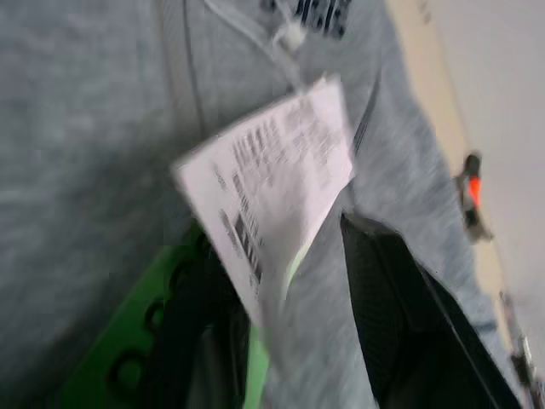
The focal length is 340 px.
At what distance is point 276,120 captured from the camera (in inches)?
4.19

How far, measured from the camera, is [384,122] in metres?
0.175

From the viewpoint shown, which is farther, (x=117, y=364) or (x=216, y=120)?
(x=216, y=120)

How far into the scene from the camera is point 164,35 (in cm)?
9.1

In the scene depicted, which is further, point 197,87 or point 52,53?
point 197,87

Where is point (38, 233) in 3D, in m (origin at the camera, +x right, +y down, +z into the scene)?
(-0.042, 0.005, 0.061)

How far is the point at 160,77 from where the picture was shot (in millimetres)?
87

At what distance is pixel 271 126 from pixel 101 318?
0.068 meters

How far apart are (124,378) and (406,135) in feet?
0.576

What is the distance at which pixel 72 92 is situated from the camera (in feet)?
0.228

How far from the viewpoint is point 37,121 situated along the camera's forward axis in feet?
0.209

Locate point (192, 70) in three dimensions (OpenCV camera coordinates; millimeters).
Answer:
(-21, -38, 95)

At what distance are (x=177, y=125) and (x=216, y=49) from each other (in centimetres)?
3.3

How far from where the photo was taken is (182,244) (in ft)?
0.255

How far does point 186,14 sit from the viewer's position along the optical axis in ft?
0.323

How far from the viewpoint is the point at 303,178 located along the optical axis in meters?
0.113

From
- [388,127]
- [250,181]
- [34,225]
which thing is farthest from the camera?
[388,127]

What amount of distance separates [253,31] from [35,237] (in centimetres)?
9.4

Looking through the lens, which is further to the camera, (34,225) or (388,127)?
(388,127)

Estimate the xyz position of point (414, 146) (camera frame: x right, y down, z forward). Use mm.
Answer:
(81, -32, 187)

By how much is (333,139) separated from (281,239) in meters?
0.060

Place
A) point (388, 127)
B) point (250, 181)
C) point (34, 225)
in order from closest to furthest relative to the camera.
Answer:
point (34, 225) → point (250, 181) → point (388, 127)
